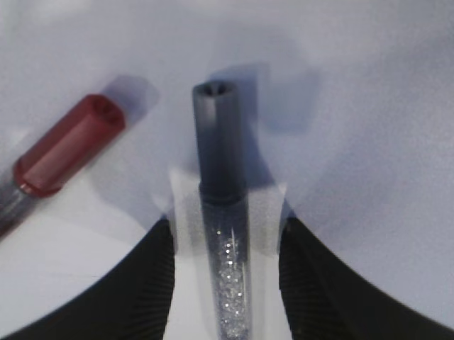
fingertip aim correction toward the silver glitter glue pen at pixel (223, 213) (centimeters): 0 left, 2 up
camera range to the silver glitter glue pen at pixel (223, 213) (centimeters): 10
